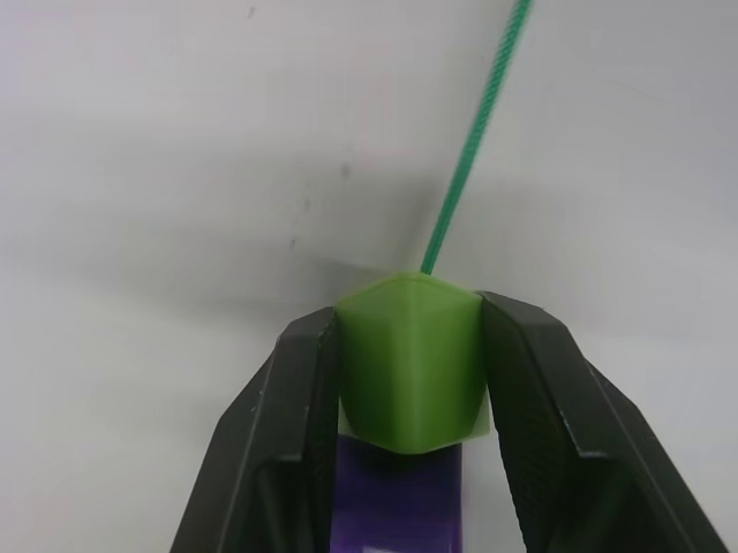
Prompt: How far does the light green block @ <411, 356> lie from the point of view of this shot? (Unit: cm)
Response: That's 8.1 cm.

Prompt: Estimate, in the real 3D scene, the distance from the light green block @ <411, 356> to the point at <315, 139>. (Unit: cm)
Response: It comes to 5.6 cm.

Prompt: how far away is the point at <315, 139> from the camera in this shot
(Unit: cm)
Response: Somewhere near 10.7 cm.

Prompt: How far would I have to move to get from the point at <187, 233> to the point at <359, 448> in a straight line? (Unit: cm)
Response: Straight line: 6.8 cm.

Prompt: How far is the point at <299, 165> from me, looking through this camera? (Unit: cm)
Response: Around 10.9 cm.

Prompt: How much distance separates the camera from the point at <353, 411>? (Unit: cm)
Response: 9.3 cm, roughly.

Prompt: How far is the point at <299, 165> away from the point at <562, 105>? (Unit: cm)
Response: I'd say 5.9 cm.

